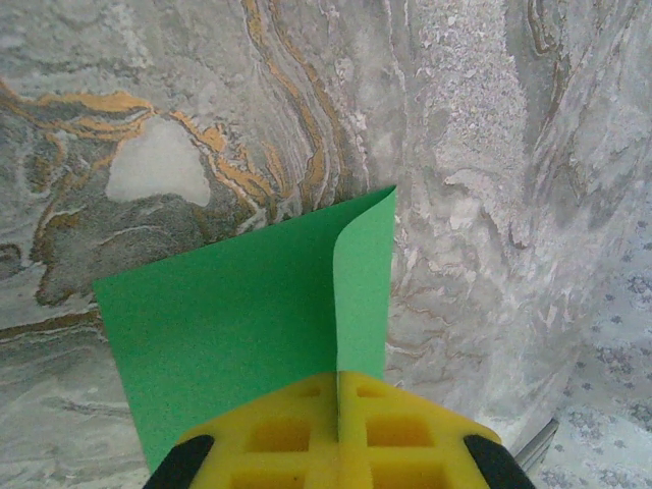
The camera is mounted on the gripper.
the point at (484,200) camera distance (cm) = 18.5
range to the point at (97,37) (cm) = 6.7
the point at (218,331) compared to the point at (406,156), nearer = point at (218,331)
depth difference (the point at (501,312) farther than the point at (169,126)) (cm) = 17.7
